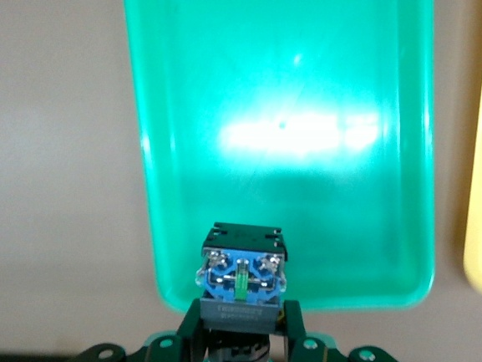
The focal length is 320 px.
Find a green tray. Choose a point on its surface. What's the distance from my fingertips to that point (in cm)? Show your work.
Where the fingertips would meet: at (248, 319), depth ≈ 16.4 cm
Green tray: at (359, 100), depth ≈ 28.8 cm
Ahead = object depth − fingertip depth = 28.8 − 16.4 = 12.4 cm
Right of the fingertips ≈ 9.1 cm
Down from the fingertips ≈ -15.0 cm
Total distance = √(ahead² + right² + down²) = √(12.4² + 9.1² + (-15.0)²) = 21.5 cm
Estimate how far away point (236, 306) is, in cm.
13.4
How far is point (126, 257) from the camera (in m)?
0.33
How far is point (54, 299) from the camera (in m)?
0.34
